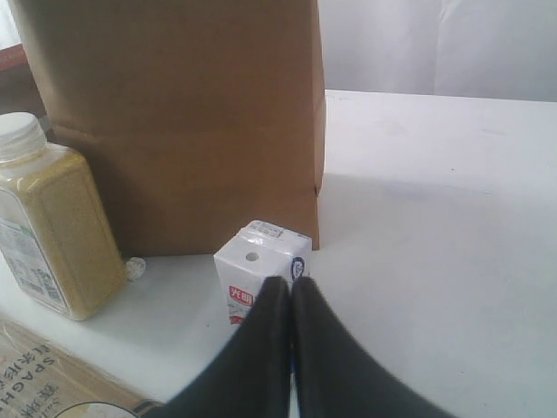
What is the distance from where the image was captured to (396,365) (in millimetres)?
312

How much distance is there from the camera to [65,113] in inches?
12.91

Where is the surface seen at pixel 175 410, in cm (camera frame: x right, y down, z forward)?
(-1.3, 2.6, 6.0)

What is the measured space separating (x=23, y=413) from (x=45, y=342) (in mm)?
66

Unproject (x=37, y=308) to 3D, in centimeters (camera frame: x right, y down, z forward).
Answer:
(-20.6, 8.4, 39.0)

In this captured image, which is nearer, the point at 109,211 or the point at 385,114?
the point at 109,211

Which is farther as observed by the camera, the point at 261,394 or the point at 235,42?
the point at 235,42

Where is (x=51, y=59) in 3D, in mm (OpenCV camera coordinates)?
(-153, -101, 301)

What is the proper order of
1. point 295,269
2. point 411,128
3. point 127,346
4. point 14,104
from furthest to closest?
point 411,128 > point 14,104 > point 127,346 > point 295,269

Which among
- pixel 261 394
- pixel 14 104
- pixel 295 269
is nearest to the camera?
pixel 261 394

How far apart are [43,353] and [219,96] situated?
0.756 ft

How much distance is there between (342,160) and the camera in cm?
54.5

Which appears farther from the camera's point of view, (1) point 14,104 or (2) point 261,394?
(1) point 14,104

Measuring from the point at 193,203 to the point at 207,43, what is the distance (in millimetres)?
142

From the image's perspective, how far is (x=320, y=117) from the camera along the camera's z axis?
357 mm

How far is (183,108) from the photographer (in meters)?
0.32

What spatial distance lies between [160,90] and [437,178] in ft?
1.05

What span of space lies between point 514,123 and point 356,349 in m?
0.60

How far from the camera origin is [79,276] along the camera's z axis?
35.3 centimetres

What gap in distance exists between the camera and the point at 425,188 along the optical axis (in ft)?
1.58

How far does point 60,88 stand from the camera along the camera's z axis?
315 millimetres

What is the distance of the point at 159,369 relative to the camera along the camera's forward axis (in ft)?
1.07

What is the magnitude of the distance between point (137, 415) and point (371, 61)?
2.194 ft
